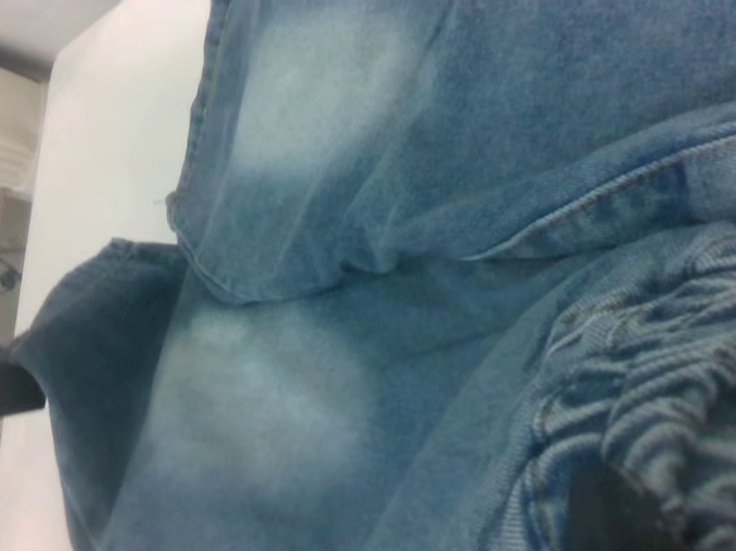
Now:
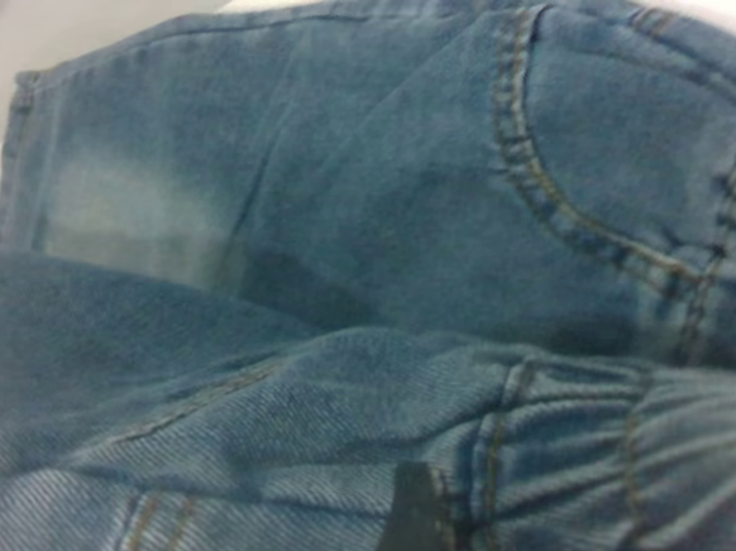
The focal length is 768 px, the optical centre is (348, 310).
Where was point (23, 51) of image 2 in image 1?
out of view
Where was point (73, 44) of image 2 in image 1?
out of view
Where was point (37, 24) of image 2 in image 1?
out of view
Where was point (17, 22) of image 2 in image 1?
out of view
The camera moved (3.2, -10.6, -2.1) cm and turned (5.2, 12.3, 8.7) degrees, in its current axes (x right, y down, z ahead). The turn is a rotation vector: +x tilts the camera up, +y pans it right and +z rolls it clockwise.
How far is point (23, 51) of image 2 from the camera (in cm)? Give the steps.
Match in image 1: out of view, so can't triangulate
Depth by eye ≈ 50.8 cm
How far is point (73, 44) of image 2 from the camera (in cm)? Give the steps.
Match in image 1: out of view, so can't triangulate
Depth by eye ≈ 49.3 cm
